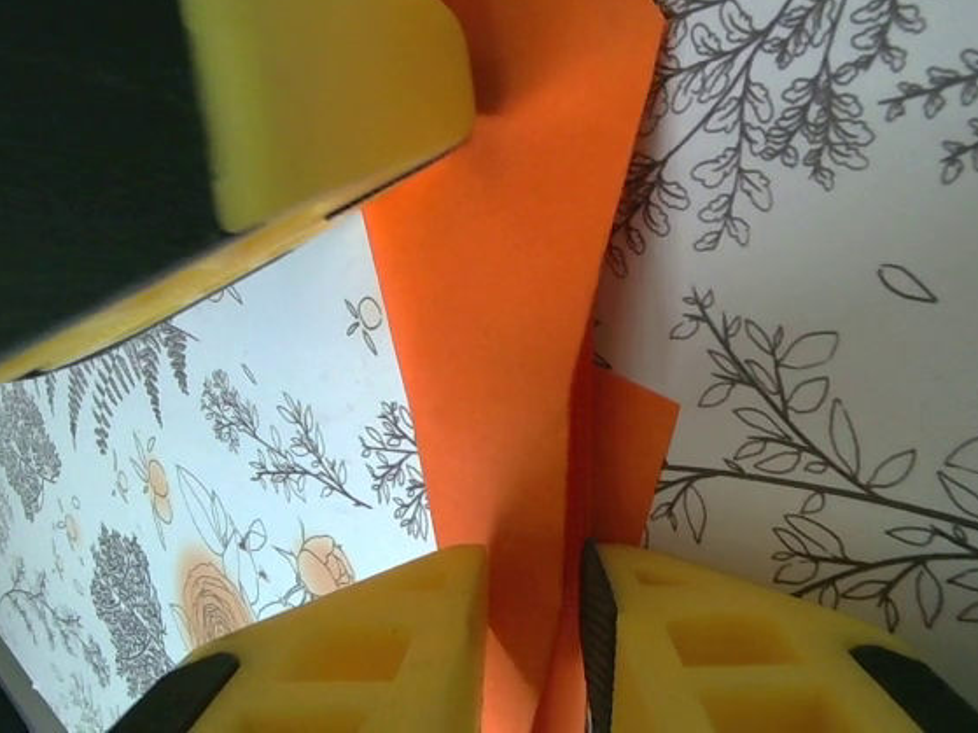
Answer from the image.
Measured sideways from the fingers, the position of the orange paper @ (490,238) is 0.7 centimeters left.
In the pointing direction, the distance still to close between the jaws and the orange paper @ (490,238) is 2.0 centimeters.
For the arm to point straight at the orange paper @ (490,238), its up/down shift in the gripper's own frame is 4.1 centimeters up.
